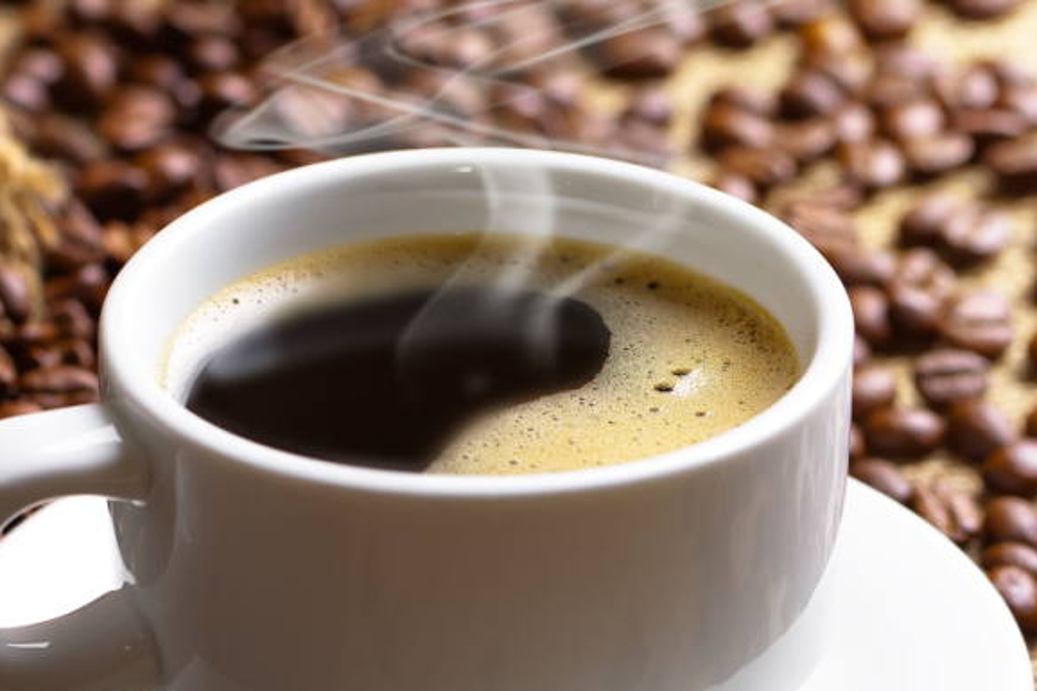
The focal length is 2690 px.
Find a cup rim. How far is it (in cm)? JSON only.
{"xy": [399, 481], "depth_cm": 27.8}
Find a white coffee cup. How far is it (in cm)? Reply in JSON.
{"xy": [417, 573], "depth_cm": 28.1}
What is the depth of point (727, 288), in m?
0.333
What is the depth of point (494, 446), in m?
0.312
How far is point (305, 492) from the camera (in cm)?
28.0
